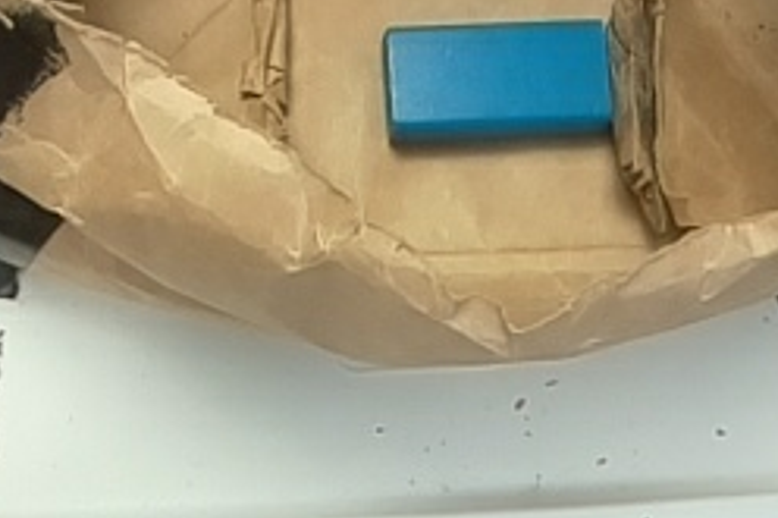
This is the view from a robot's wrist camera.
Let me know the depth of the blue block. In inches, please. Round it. 11 in
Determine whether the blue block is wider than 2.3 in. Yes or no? no
